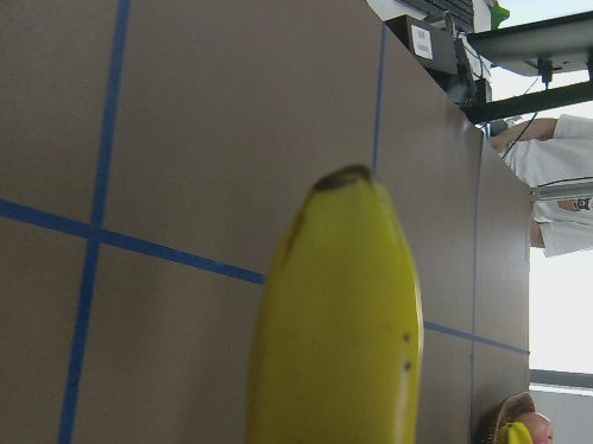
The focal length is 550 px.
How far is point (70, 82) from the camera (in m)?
0.375
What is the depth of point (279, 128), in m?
0.558
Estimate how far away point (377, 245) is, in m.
0.107
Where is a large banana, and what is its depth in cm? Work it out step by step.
Pixel: (334, 375)
Endpoints: (253, 346), (420, 356)
Size in pixels = √((420 - 253)² + (356 - 346)²) = 167 px
Real size ≈ 3.3 cm
Distance from the camera = focal length · real size / size in pixels = 550 · 3.3 / 167 = 10.9 cm
